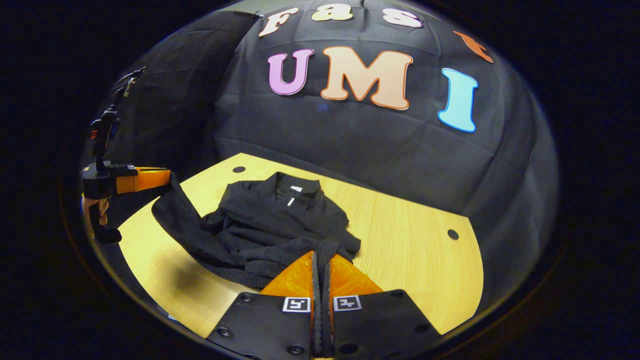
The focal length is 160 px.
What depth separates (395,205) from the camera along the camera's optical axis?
0.496m

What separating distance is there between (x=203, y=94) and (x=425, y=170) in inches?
53.08

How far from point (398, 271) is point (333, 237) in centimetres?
16.7

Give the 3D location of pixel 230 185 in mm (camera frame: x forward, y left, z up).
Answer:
(441, 257, 34)

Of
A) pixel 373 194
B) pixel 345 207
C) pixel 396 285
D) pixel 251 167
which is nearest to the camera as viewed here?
pixel 396 285

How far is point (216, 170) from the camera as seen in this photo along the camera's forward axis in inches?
22.35

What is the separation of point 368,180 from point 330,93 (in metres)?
0.456

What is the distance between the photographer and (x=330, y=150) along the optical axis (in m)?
0.706

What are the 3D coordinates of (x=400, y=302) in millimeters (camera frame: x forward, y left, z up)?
(57, -42, -60)

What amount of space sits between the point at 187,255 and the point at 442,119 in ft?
2.899

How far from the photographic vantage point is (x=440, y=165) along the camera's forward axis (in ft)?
1.640

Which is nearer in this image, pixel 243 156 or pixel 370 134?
pixel 370 134

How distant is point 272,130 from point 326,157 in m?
0.343

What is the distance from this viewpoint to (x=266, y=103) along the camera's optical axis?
714mm

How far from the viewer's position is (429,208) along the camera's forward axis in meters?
0.501

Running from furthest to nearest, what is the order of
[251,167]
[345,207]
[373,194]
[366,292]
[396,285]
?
[251,167], [373,194], [345,207], [396,285], [366,292]

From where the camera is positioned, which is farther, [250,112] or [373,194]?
[250,112]

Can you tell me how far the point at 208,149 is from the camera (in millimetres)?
964

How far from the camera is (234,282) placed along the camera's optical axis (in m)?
0.220

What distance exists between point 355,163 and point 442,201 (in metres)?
0.433

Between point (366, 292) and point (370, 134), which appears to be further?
point (370, 134)

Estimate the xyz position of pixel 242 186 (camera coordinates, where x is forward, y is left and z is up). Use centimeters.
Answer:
(45.0, 22.0, 3.2)

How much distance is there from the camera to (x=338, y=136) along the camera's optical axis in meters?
0.656
